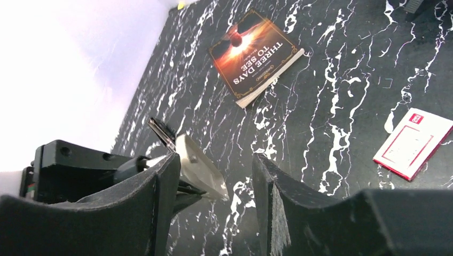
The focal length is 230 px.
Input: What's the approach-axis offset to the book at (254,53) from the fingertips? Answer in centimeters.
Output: 32.2 centimeters
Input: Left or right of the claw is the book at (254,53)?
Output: right
